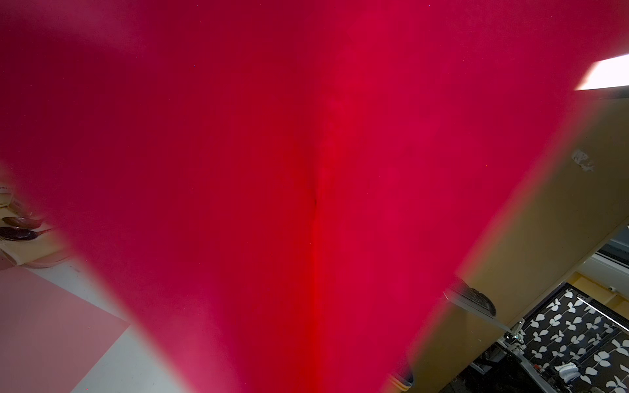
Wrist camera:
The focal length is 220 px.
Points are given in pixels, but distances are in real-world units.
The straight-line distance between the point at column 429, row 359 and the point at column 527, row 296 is 43.7 centimeters.
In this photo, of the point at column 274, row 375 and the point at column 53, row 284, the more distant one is the point at column 53, row 284.
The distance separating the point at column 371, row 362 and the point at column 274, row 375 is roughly 14.3 centimeters.
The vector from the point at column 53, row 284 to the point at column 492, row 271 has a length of 119.9 centimeters.
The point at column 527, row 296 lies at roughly 84.7 centimeters from the camera.
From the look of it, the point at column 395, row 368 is 20.9 centimeters from the camera.
